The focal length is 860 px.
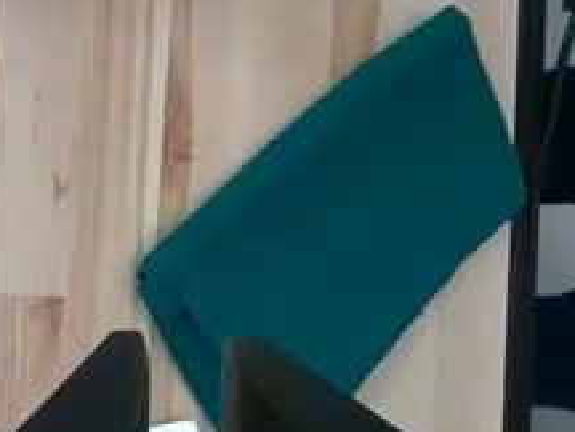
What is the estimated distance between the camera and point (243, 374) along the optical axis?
3.71 inches

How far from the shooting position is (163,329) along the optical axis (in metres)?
0.397

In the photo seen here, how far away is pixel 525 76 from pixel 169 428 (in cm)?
30.3

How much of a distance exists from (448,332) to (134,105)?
222mm

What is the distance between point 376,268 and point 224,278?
9.0cm

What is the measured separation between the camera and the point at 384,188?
47.2 centimetres

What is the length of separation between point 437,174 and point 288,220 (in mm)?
99

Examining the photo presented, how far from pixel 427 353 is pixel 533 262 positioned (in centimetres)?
9.6

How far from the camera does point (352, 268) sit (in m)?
0.457

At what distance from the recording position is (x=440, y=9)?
1.683 feet

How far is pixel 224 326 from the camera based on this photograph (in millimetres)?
413

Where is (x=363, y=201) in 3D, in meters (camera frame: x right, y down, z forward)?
(0.037, -0.007, 0.464)

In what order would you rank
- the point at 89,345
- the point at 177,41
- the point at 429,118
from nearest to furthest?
the point at 89,345 → the point at 177,41 → the point at 429,118

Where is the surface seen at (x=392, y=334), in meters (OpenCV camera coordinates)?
(0.052, 0.062, 0.468)

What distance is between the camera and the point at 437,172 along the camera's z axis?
49.2 centimetres

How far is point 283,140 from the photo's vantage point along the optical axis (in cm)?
43.9

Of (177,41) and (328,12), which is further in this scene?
(328,12)

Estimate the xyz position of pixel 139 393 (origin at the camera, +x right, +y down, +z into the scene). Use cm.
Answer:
(-1.5, 1.8, 8.5)

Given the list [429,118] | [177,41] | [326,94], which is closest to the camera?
[177,41]

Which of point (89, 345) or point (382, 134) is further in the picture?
point (382, 134)

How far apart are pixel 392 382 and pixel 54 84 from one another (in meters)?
0.241

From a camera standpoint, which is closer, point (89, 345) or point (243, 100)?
point (89, 345)

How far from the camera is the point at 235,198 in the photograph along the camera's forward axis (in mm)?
421
